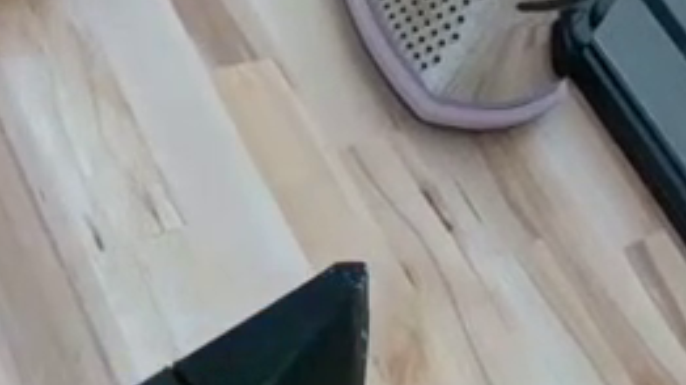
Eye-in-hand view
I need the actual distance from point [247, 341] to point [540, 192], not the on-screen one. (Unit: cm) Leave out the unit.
41.3

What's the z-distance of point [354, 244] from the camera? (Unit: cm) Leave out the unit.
42.2

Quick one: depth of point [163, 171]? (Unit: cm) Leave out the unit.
41.1

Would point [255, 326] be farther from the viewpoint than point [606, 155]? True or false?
False

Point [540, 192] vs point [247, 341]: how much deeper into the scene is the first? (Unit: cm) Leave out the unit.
39.4

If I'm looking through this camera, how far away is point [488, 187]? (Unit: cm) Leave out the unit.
46.9

